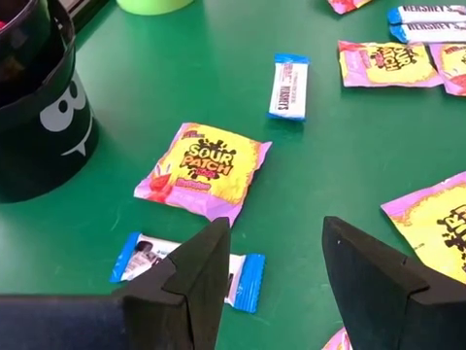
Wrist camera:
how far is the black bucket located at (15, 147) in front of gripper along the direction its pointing About 9.1cm
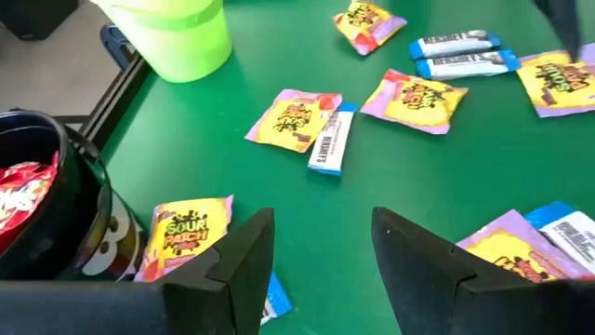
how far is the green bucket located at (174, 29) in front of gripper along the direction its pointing About 26.1cm
